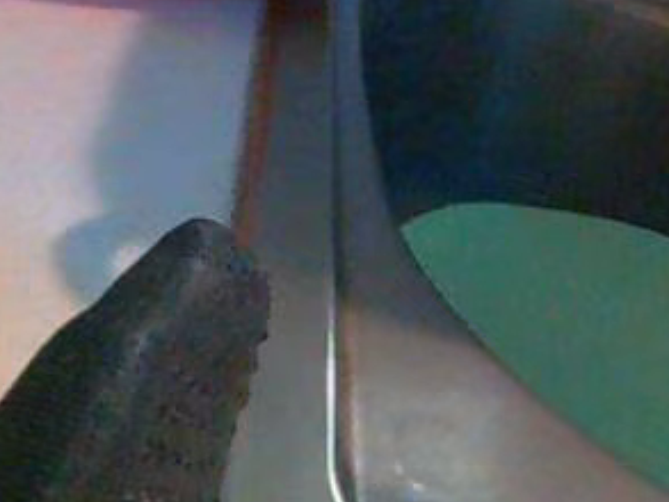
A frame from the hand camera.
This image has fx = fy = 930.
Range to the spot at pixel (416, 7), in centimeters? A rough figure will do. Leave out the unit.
42
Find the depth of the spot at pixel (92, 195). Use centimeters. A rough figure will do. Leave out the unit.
19
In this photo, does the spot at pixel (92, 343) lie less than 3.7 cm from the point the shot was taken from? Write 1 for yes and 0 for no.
0
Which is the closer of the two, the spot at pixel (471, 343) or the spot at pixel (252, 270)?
spot at pixel (252, 270)
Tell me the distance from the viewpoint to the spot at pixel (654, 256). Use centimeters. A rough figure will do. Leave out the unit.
39
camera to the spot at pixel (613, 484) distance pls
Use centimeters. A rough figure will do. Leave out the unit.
17
